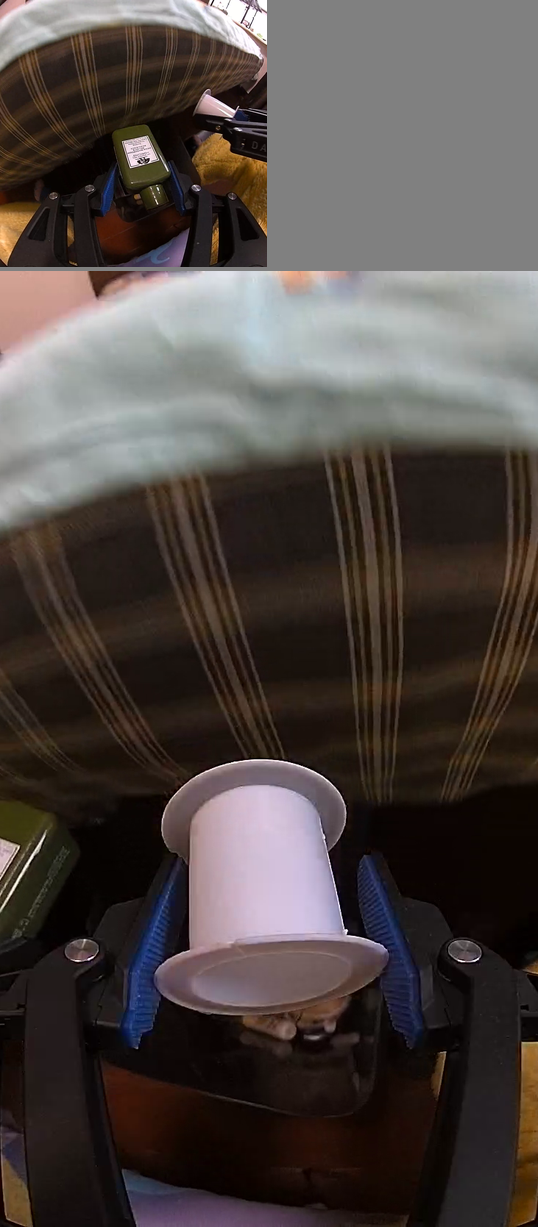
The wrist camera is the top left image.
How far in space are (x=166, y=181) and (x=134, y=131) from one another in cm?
5.6

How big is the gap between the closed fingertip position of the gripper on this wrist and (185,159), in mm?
178

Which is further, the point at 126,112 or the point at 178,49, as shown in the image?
the point at 126,112

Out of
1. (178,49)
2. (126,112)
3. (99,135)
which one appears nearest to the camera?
(178,49)

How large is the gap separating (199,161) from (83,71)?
365 millimetres

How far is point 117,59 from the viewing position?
86mm

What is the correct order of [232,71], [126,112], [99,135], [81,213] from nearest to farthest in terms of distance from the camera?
[81,213], [126,112], [99,135], [232,71]

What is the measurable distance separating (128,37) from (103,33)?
21 mm

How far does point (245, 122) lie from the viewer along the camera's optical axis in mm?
74

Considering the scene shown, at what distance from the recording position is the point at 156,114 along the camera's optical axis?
8.33 inches

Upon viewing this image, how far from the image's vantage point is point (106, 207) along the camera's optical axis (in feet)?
0.239

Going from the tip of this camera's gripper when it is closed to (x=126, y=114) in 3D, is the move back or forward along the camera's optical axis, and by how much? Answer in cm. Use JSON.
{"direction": "forward", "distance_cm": 2.2}

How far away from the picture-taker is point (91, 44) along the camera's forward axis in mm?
68

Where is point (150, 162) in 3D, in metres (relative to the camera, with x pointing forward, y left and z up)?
(0.102, -0.014, -0.024)

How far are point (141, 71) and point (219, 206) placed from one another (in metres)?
0.124

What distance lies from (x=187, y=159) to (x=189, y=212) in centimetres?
22.6

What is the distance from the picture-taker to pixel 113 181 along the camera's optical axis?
0.098 m

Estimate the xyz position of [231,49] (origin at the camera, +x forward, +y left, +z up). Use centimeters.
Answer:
(13.1, -16.5, 14.5)

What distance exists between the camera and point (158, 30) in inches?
3.09

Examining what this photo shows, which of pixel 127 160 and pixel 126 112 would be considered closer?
pixel 127 160

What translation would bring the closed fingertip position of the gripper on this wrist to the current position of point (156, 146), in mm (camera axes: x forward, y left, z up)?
(-18, -11, 22)

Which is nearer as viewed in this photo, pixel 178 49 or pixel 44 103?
pixel 44 103

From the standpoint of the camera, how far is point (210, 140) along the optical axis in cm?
33.5

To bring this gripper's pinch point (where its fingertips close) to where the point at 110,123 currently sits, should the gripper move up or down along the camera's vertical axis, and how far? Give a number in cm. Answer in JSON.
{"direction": "up", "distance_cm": 4.6}

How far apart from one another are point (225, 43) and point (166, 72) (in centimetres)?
12.5

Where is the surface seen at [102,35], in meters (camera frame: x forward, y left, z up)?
(0.066, 0.023, 0.067)

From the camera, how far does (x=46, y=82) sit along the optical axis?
69 mm
